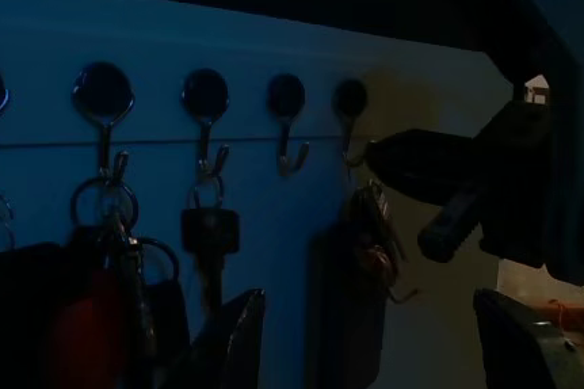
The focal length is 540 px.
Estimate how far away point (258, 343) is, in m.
0.11
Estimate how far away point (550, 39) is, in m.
0.15
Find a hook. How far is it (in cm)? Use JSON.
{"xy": [205, 91], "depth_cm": 20.9}
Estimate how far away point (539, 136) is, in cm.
20.0
